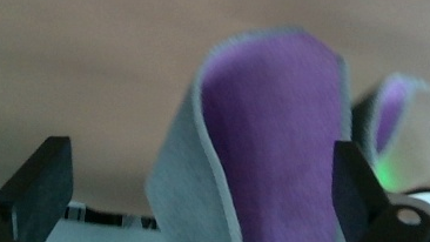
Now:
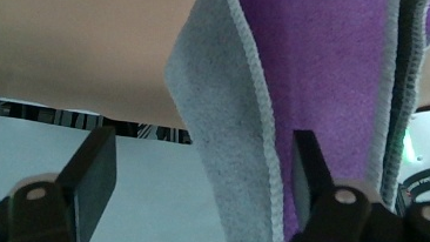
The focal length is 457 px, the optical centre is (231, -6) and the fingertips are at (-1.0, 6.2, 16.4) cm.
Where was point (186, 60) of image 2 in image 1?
[163, 180]
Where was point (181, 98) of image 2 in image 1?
[161, 216]
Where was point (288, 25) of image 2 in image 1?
[256, 141]
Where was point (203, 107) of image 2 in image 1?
[181, 228]
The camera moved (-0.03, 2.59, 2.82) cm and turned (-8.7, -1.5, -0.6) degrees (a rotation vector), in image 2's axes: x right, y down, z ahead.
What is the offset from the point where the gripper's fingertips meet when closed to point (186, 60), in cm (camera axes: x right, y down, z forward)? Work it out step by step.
Same point in image 1: (163, 180)
Lens distortion: small
Without the rotation = (163, 180) rotated by (8.7, 1.5, 0.6) degrees = (177, 102)
Disparity in y = 102 - 60 = 42 px
Pixels from centre = 102 - (-6) = 108 px
Depth = (focal length * move down - pixels from centre * move ahead) / disparity = (457 * 2.59 - 108 * 2.82) / 42 = (1183.63 - 304.56) / 42 = 879.07 / 42 = 20.9 cm
Right of the camera = (x - centre x) * depth / focal length = (186 - 231) * 20.9 / 457 = -2.1 cm
Down from the camera = (y - centre y) * depth / focal length = (60 - (-6)) * 20.9 / 457 = 3.0 cm
Offset = (right, down, depth) - fingertips = (-2.1, 3.0, 20.9) - (-1.0, 6.2, 16.4) = (-1.1, -3.2, 4.5) cm
Between the fingers? no
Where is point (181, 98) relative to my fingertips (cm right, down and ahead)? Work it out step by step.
Same point in image 1: (161, 216)
Lens distortion: small
Without the rotation = (161, 216) rotated by (8.7, 1.5, 0.6) degrees = (175, 134)
Disparity in y = 134 - 98 = 36 px
Pixels from centre = 134 - (-6) = 140 px
Depth = (focal length * move down - pixels from centre * move ahead) / disparity = (457 * 2.59 - 140 * 2.82) / 36 = (1183.63 - 394.8) / 36 = 788.83 / 36 = 21.9 cm
Right of the camera = (x - centre x) * depth / focal length = (181 - 231) * 21.9 / 457 = -2.4 cm
Down from the camera = (y - centre y) * depth / focal length = (98 - (-6)) * 21.9 / 457 = 5.0 cm
Offset = (right, down, depth) - fingertips = (-2.4, 5.0, 21.9) - (-1.0, 6.2, 16.4) = (-1.4, -1.2, 5.5) cm
Between the fingers? no
